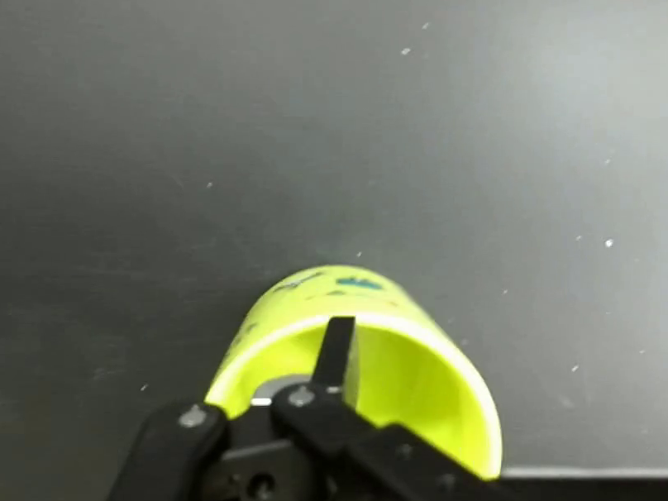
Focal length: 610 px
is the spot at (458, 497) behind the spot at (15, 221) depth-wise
no

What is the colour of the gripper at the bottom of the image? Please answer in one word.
Black

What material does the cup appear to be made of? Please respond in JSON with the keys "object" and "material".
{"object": "cup", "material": "plastic"}

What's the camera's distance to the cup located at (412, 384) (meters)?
0.246

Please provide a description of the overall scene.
A bright cup with printed decoration lies on its side on a dark surface marked with small pale specks. A dark mechanical gripper extends from the bottom of the view, with a finger reaching into the open end of the cup.

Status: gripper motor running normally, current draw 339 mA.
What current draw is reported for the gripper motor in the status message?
The reported current draw is 339 mA.

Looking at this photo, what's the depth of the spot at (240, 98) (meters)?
0.245

